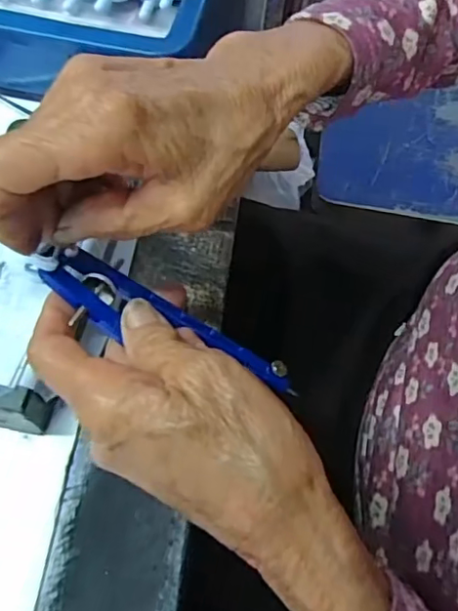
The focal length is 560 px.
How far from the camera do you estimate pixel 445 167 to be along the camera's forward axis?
1056mm

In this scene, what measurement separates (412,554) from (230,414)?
130 millimetres

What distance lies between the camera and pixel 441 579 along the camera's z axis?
0.785 ft

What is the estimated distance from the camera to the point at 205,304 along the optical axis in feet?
1.02

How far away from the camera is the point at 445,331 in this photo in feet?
0.92

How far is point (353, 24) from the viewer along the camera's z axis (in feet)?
0.73

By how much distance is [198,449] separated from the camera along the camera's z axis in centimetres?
18.2

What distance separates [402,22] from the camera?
0.23m

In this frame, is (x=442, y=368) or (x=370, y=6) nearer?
(x=370, y=6)

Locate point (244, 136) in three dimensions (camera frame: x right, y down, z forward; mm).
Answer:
(6, -61, 194)

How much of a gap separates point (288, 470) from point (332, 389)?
0.22 metres

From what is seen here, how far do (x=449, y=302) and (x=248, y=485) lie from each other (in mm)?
156

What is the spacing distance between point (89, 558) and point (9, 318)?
10.2 cm

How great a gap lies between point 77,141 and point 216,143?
0.157 ft

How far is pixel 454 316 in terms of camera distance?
0.28m

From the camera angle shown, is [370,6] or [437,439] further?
[437,439]

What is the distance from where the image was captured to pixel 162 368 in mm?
202

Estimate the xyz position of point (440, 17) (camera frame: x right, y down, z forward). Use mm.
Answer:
(101, -137, 247)

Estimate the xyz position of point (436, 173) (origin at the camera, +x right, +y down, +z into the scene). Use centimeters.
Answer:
(39.6, -25.6, 104.8)

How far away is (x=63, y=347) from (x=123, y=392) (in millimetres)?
33
